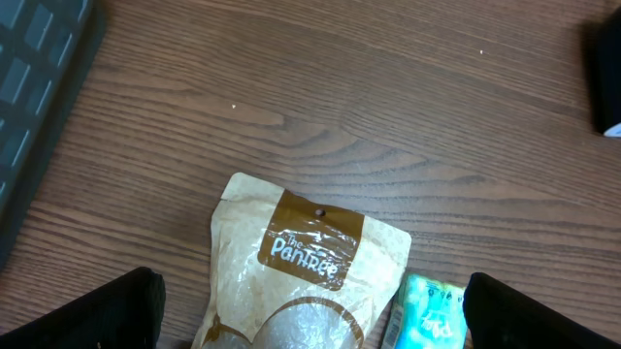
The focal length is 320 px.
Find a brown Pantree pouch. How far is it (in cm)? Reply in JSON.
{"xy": [309, 260], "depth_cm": 22.9}
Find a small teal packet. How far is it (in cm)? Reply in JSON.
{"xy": [428, 326], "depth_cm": 22.9}
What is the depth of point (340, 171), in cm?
26.9
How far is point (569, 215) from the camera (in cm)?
28.4
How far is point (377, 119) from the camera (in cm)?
28.1
